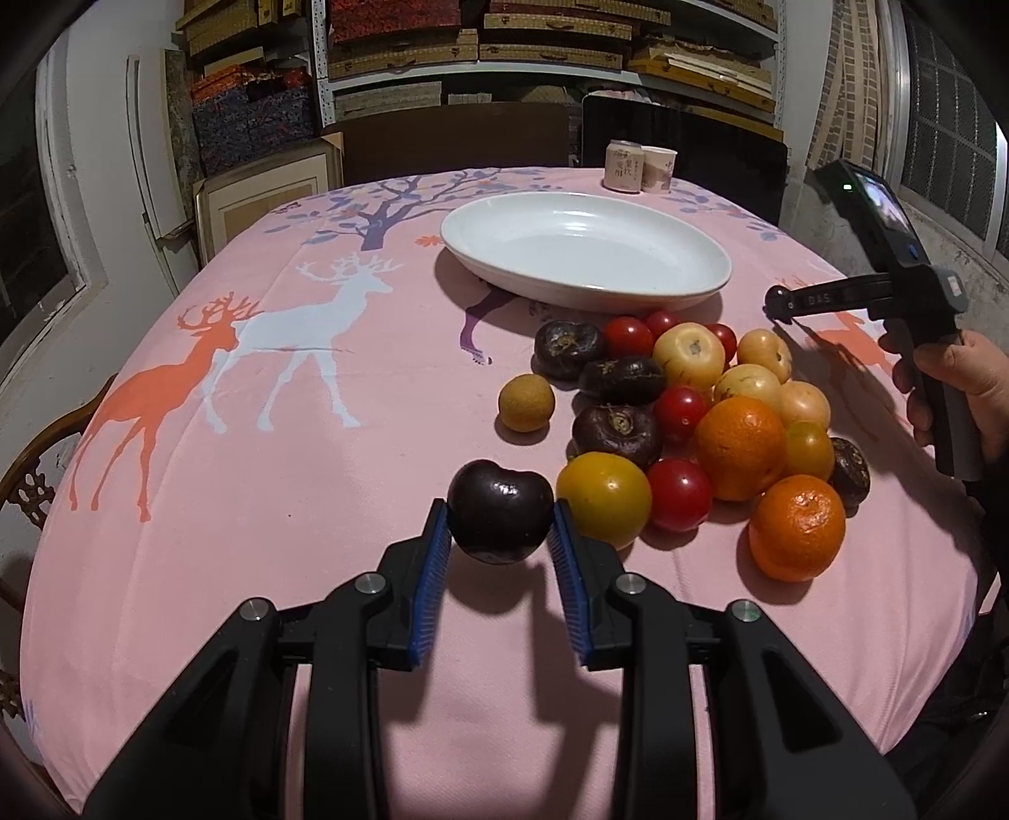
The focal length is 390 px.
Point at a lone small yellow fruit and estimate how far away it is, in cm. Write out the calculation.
Pixel: (527, 402)
Endpoints: (526, 373), (526, 433)
Size in the image = 433 - 373 = 60 px
Actual size ≈ 2.8 cm
Depth = focal length × actual size / size in the image = 390 × 2.8 / 60 = 18.2 cm
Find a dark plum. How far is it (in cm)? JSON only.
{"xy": [500, 509], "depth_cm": 10.6}
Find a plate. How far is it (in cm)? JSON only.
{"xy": [587, 253], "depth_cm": 33.1}
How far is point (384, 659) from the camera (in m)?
0.060
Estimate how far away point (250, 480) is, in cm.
16.1
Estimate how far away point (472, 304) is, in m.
0.276
